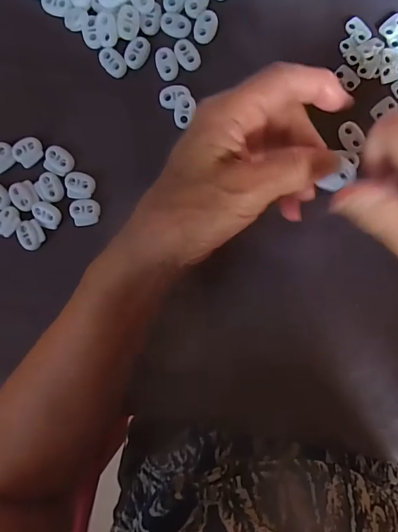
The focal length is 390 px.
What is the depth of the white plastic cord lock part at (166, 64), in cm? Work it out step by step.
Edge pixels: (161, 47), (171, 81)
True size ≈ 2.5 cm
Size in pixels = √((171 − 161)² + (81 − 47)²) = 35 px
Distance = focal length × true size / size in pixels = 390 × 2.5 / 35 = 27.9 cm
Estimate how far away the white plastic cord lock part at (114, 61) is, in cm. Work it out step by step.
Edge pixels: (100, 50), (125, 74)
True size ≈ 2.5 cm
Size in pixels = √((125 − 100)² + (74 − 50)²) = 35 px
Distance = focal length × true size / size in pixels = 390 × 2.5 / 35 = 27.9 cm
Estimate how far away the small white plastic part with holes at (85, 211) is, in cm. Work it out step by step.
Edge pixels: (69, 212), (100, 212)
True size ≈ 2.3 cm
Size in pixels = 100 − 69 = 31 px
Distance = focal length × true size / size in pixels = 390 × 2.3 / 31 = 28.9 cm
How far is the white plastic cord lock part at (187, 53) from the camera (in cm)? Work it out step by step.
Edge pixels: (179, 39), (194, 71)
True size ≈ 2.5 cm
Size in pixels = √((194 − 179)² + (71 − 39)²) = 35 px
Distance = focal length × true size / size in pixels = 390 × 2.5 / 35 = 27.9 cm
